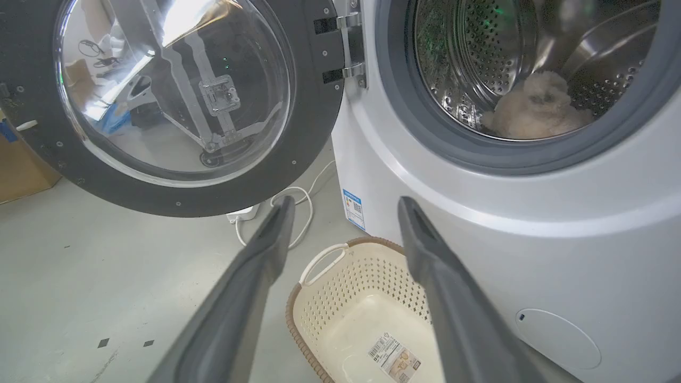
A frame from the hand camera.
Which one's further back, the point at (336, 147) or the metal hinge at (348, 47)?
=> Looks like the point at (336, 147).
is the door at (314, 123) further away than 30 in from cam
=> no
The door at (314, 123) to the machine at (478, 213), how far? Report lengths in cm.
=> Around 30.1 cm.
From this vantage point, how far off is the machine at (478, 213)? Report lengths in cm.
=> I'd estimate 39.4 cm.
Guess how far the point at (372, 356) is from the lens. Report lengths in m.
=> Close to 0.475 m.
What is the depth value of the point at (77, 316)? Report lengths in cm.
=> 63.0 cm or so.
